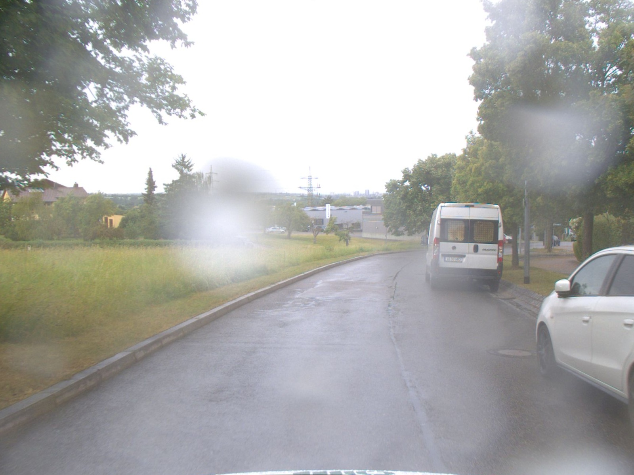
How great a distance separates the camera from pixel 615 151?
13765 mm

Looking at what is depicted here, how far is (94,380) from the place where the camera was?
6.39 m

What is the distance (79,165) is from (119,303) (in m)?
2.68

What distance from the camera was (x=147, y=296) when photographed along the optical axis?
478 inches

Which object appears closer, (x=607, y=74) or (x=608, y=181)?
(x=608, y=181)

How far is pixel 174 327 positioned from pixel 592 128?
8.48m

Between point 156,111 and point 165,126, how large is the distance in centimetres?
23

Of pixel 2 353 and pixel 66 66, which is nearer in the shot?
pixel 66 66

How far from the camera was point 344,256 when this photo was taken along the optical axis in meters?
38.6

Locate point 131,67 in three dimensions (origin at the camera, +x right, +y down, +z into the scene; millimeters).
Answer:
(-2774, -2422, 9523)

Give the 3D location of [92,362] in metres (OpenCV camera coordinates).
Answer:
(-2.47, 1.32, 7.04)

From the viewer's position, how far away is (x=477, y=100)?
15.8 meters

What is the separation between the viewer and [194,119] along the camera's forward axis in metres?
9.66

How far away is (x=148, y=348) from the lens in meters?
8.11

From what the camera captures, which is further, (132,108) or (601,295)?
(132,108)

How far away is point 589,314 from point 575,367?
78 cm

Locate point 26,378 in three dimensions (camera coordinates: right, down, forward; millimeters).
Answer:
(-2786, 1293, 6117)

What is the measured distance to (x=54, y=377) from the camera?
6.21 meters

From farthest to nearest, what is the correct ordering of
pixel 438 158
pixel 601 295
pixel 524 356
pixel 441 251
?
pixel 438 158
pixel 441 251
pixel 524 356
pixel 601 295

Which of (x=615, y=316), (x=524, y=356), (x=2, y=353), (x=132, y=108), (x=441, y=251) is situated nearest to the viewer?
(x=615, y=316)

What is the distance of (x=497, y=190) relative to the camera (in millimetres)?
23363

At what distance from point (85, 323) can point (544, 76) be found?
1023cm

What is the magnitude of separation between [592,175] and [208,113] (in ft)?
31.2
